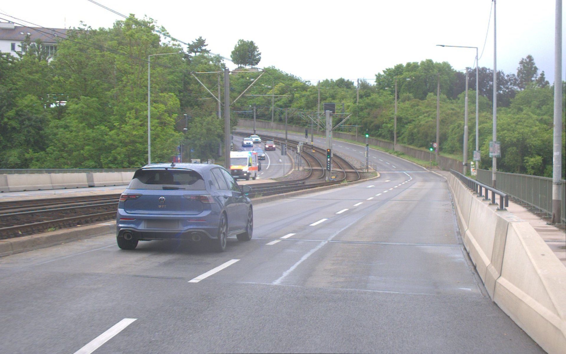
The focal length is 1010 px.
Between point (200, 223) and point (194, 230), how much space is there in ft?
0.45

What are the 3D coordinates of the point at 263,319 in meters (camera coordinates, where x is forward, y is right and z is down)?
(9.70, -0.16, 1.39)

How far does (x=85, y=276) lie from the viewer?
12.7 m

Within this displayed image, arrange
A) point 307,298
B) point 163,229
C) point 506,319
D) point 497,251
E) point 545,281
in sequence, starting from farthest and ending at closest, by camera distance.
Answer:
1. point 163,229
2. point 497,251
3. point 307,298
4. point 506,319
5. point 545,281

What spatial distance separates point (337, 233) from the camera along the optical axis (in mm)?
20875

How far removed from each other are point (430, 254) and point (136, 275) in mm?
5867

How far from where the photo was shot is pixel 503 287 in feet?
36.4

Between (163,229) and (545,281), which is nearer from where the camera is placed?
(545,281)

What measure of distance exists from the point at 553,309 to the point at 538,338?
1.26ft

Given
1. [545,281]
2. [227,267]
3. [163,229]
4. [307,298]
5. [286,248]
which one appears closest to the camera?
[545,281]

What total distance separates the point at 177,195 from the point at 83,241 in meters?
3.47

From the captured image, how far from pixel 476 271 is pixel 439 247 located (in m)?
3.47

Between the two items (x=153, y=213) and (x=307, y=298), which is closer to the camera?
(x=307, y=298)

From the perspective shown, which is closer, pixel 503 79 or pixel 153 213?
pixel 153 213

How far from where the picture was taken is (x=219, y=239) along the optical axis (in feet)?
51.1

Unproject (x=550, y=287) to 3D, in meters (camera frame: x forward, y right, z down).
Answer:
(8.90, 2.37, 1.00)

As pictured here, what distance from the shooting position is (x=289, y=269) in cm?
1413

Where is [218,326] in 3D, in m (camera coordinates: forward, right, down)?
(9.21, -0.57, 1.38)

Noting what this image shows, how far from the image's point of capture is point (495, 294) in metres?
11.8

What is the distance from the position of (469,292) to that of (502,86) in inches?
1592

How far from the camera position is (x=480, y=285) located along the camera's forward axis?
12603mm

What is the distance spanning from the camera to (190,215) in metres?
15.3

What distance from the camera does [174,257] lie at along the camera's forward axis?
15262mm
